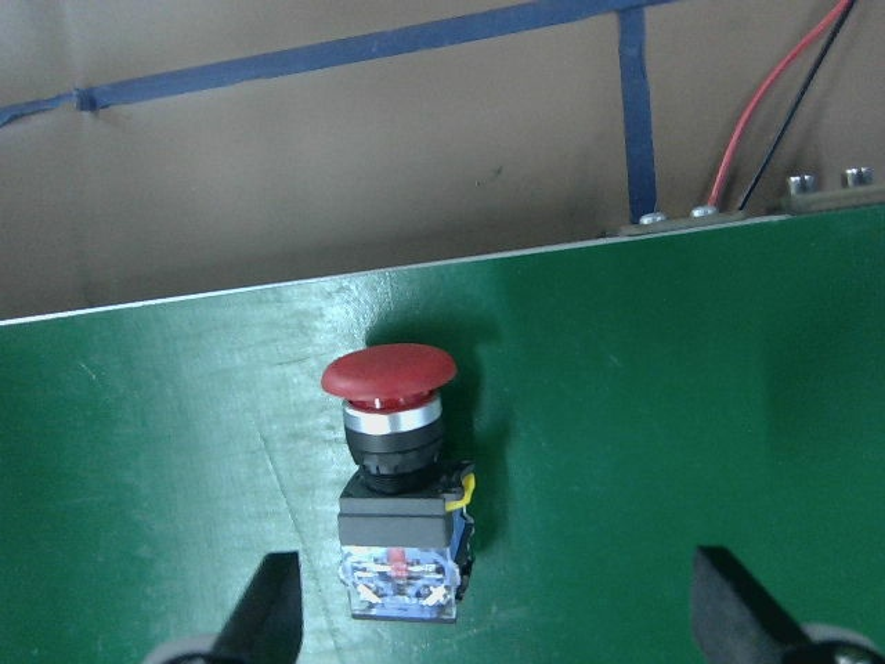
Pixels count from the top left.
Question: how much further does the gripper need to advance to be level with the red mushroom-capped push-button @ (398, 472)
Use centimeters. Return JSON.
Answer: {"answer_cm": 3.0}

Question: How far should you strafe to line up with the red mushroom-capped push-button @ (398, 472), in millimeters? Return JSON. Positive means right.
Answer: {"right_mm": -25}

